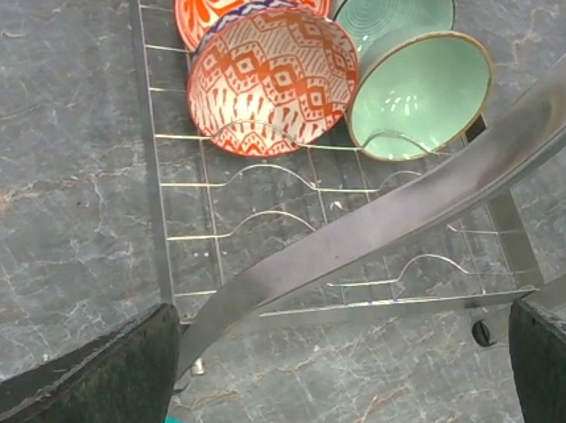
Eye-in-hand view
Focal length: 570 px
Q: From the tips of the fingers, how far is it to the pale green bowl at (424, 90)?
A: 341 mm
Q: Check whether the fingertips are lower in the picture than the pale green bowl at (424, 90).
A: yes
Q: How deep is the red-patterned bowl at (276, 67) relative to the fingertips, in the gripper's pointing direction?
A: 278 mm
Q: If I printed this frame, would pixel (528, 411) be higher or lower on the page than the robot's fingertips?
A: lower
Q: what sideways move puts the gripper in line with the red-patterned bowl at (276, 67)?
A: 48 mm left
